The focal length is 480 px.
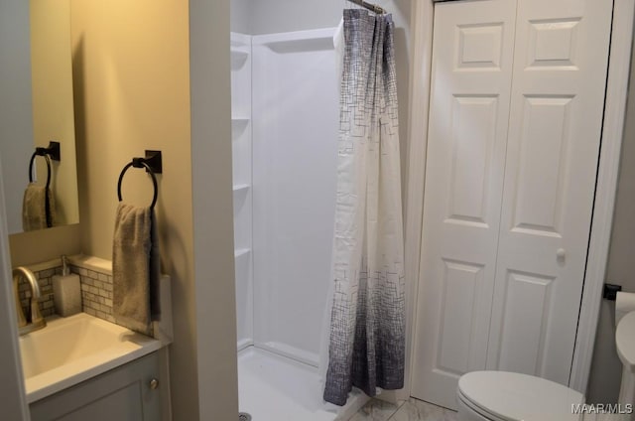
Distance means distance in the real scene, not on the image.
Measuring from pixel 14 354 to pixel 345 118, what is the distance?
1.59m

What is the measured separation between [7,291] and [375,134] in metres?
1.69

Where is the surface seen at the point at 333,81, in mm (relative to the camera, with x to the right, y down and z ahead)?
(91, -715, 2686)

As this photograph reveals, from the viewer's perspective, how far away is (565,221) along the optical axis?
216 centimetres

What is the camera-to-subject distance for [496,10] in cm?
217

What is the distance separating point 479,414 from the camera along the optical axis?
1.87m

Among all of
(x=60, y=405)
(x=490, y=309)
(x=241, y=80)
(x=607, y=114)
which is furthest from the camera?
(x=241, y=80)

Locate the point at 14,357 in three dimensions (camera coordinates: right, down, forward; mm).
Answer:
(-555, 270, 883)

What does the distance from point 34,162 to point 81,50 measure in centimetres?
40

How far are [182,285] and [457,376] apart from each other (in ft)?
5.55

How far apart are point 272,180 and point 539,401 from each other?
1.84 metres

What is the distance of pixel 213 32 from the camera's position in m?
1.38

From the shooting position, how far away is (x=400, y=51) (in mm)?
2326

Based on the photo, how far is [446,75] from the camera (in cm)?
233

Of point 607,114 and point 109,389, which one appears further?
point 607,114

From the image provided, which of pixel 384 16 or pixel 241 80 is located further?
pixel 241 80

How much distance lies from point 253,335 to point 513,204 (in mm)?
1824

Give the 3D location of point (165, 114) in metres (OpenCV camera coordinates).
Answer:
(-0.44, -0.28, 1.40)

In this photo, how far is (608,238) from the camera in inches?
80.9

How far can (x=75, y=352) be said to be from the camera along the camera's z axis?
5.04 feet

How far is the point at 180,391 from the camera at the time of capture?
4.96 ft

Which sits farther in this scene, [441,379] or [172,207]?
[441,379]

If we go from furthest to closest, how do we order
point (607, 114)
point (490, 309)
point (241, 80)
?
point (241, 80), point (490, 309), point (607, 114)
